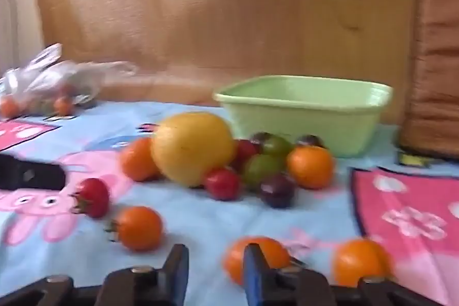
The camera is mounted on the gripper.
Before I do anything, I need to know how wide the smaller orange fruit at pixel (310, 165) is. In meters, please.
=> 0.037 meters
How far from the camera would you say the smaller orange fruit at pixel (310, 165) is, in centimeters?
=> 28.5 centimeters
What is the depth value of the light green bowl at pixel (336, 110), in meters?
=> 0.316 meters
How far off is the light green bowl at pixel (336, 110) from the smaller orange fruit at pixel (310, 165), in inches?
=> 2.5 inches
